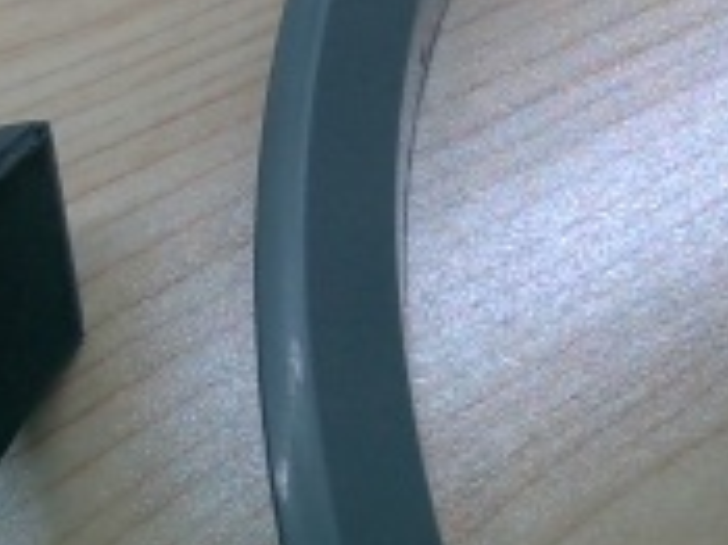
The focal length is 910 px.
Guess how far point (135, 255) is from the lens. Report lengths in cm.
about 10.2 centimeters
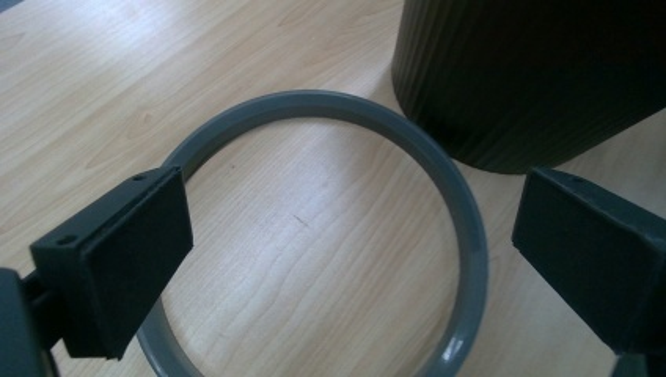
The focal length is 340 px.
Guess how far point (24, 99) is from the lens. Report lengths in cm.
about 29.8 centimeters
